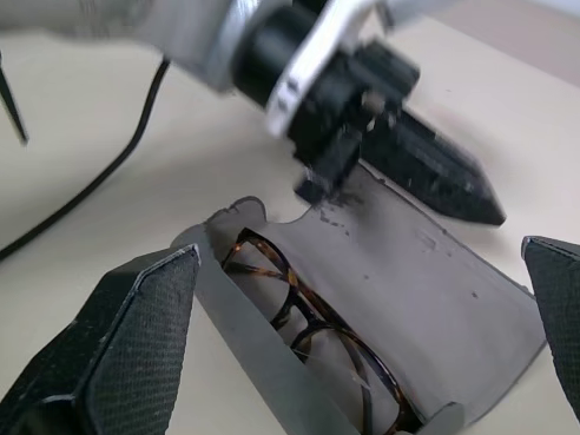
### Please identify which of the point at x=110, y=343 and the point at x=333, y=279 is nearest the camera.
the point at x=110, y=343

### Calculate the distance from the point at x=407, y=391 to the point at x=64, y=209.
0.222 m

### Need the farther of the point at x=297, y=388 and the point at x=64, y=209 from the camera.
the point at x=64, y=209

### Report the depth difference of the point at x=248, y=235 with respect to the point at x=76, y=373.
0.175 m

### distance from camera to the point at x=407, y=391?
0.189 m

